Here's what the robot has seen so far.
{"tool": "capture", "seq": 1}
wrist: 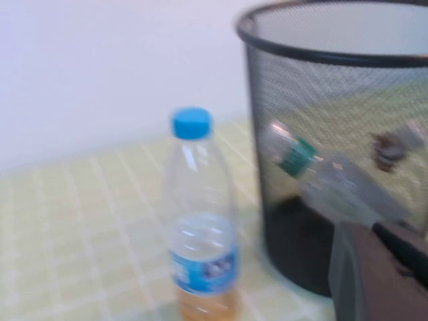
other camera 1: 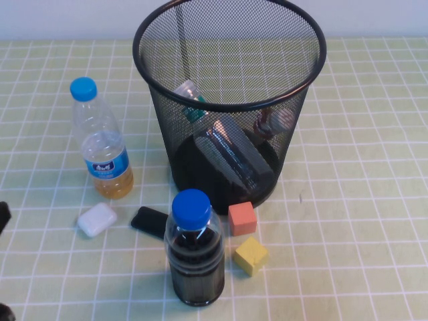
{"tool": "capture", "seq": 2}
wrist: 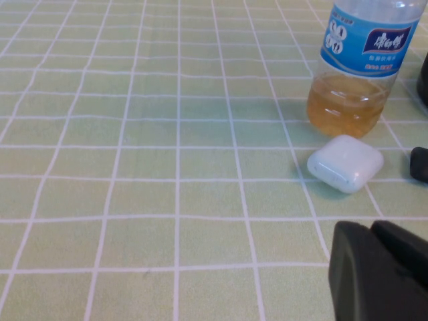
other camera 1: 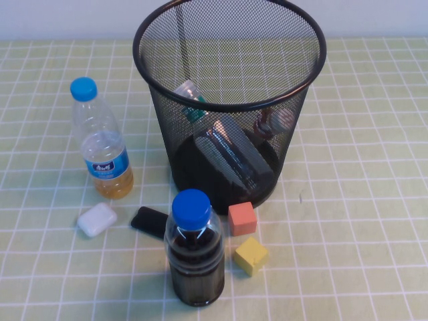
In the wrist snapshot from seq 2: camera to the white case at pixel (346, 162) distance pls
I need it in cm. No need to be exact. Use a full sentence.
Looking through the camera, the white case at pixel (346, 162) is about 29cm away.

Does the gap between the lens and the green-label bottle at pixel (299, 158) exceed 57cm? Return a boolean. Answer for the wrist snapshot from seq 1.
False

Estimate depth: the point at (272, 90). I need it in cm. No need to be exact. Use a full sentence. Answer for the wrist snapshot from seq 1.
The distance between the camera and the point at (272, 90) comes out to 35cm.

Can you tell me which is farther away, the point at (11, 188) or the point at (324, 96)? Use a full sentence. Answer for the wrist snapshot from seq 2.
Measured from the camera, the farther of the point at (11, 188) and the point at (324, 96) is the point at (324, 96).

